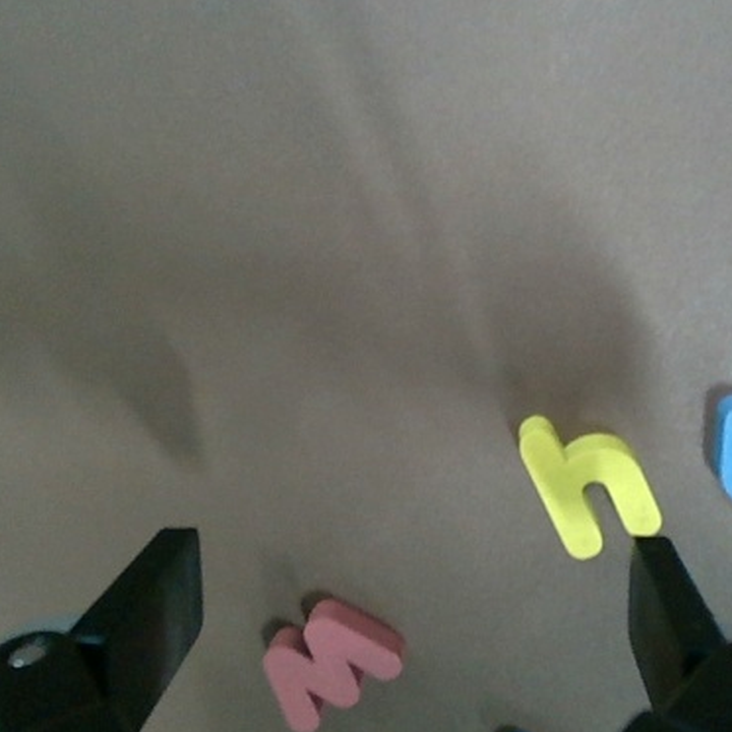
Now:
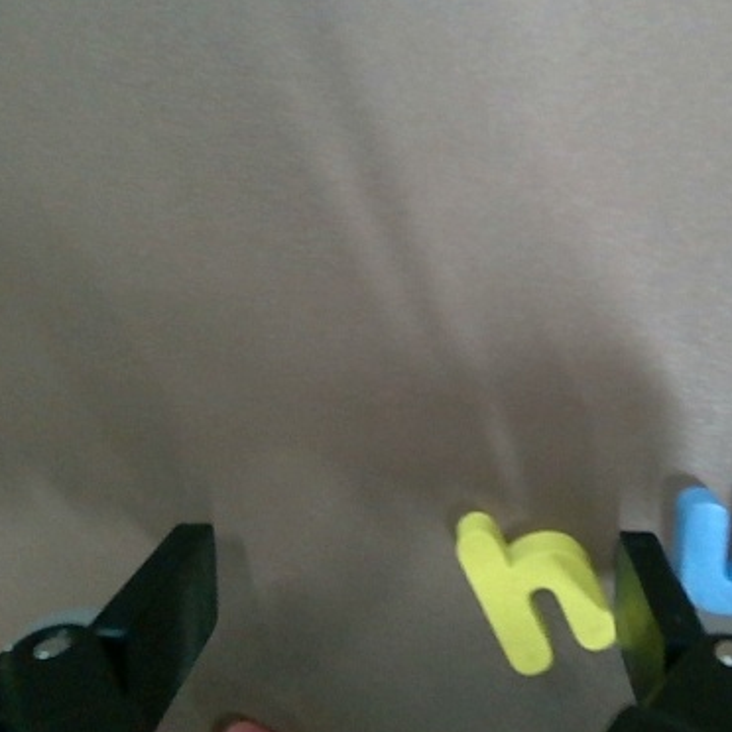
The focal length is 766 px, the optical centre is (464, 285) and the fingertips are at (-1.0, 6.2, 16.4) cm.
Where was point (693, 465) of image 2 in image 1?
out of view
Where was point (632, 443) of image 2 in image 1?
[676, 356]
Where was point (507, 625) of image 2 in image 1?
[563, 515]
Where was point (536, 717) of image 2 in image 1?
[587, 594]
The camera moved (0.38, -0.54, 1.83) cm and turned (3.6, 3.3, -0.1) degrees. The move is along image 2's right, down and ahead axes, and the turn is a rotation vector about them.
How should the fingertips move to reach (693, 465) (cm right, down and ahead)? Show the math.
Match in image 1: out of view, so can't triangulate
Depth ~ 15.4 cm
Right of the camera = (x - centre x) * depth / focal length = (693 - 464) * 15.4 / 766 = 4.6 cm
Down from the camera = (y - centre y) * depth / focal length = (465 - 285) * 15.4 / 766 = 3.6 cm
From the fingertips = (right, down, depth) - fingertips = (4.6, 3.6, 15.4) - (-1.0, 6.2, 16.4) = (5.6, -2.6, -1.0) cm
If I closed now, would that point be between the fingertips? no
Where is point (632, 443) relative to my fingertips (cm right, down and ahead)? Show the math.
Match in image 1: (676, 356)
Lens distortion: small
Without the rotation = (676, 356) rotated by (-3.6, -3.3, 0.1) degrees = (630, 404)
Disparity in y = 404 - 443 = -39 px
Pixels from centre = 404 - 285 = 119 px
Depth = (focal length * move down - pixels from centre * move ahead) / disparity = (766 * (-0.54) - 119 * 1.83) / (-39) = (-413.64 - 217.77) / (-39) = -631.41 / (-39) = 16.2 cm
Right of the camera = (x - centre x) * depth / focal length = (632 - 464) * 16.2 / 766 = 3.6 cm
Down from the camera = (y - centre y) * depth / focal length = (443 - 285) * 16.2 / 766 = 3.3 cm
From the fingertips = (right, down, depth) - fingertips = (3.6, 3.3, 16.2) - (-1.0, 6.2, 16.4) = (4.6, -2.9, -0.2) cm
If I closed now, would that point be between the fingertips? no
